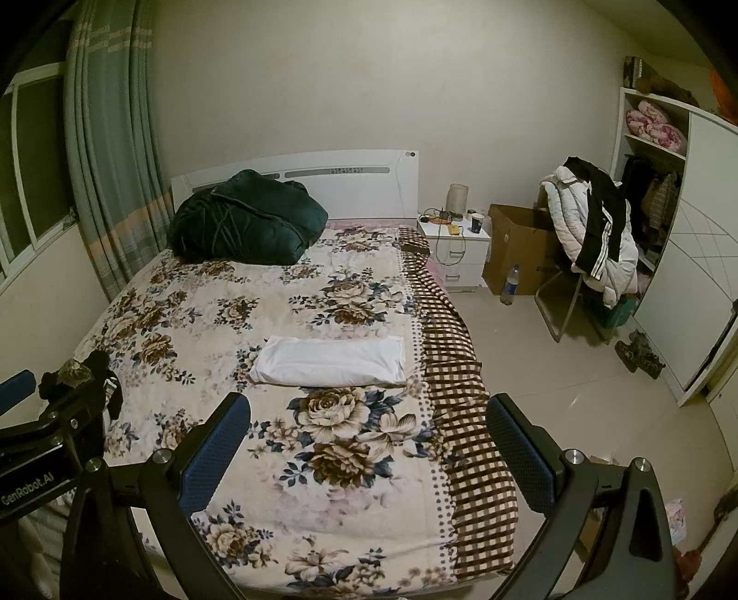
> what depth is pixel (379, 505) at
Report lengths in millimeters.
512mm
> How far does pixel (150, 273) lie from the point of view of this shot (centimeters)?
125.4cm
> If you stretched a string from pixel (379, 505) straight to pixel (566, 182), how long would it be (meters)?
1.800m
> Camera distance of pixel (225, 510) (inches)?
19.0in
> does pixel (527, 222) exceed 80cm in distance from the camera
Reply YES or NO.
YES
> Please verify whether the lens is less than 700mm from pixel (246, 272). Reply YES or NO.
NO
